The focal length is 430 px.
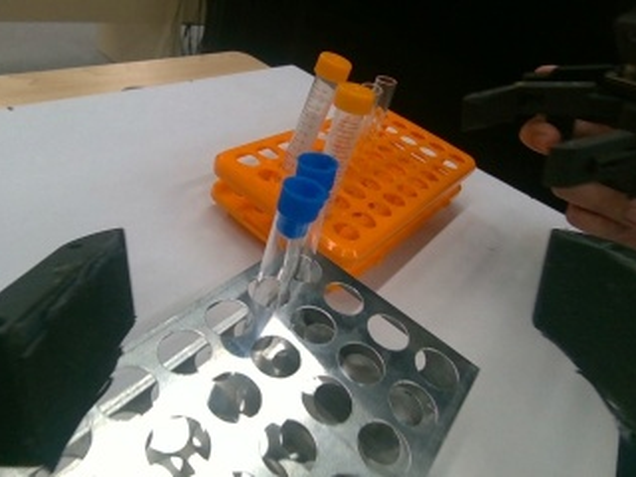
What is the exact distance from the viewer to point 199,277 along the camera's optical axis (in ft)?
0.886

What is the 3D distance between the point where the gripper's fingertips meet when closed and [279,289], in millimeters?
73

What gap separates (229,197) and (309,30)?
1.189 metres

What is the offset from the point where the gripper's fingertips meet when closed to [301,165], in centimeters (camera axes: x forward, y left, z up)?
(5.0, 0.9, 3.4)

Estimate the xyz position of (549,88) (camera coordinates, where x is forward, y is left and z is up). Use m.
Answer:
(0.290, -0.150, 0.098)

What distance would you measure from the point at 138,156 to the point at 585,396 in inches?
14.70

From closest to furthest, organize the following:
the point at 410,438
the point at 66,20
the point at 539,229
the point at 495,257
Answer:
the point at 410,438, the point at 495,257, the point at 539,229, the point at 66,20

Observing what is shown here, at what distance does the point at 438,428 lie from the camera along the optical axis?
0.156 meters

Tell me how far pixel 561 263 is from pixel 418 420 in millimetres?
87

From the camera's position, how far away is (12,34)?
1.836 metres

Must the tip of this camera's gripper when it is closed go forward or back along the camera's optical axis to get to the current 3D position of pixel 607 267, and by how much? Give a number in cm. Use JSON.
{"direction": "back", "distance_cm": 3.0}

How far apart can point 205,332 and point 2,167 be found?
24.1 cm

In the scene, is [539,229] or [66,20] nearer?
[539,229]

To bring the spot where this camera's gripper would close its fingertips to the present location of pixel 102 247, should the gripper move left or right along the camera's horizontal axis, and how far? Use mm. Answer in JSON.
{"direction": "left", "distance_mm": 43}

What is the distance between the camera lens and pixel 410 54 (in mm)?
1150

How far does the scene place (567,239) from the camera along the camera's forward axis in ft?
0.302

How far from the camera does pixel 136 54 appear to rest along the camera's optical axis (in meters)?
1.817

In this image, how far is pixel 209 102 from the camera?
0.460 metres

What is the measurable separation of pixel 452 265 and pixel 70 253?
13.09 inches

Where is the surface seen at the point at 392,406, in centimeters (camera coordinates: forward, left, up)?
(15.7, -2.6, -6.0)

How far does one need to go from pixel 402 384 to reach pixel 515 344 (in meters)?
0.187

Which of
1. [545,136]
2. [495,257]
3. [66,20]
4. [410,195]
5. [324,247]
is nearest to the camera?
[324,247]

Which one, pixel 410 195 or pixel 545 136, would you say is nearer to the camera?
pixel 545 136

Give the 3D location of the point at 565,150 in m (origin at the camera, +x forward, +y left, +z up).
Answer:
(0.228, -0.125, 0.045)

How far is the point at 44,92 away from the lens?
0.412 metres

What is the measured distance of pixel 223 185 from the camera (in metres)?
0.309

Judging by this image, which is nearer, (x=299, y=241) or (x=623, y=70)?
(x=299, y=241)
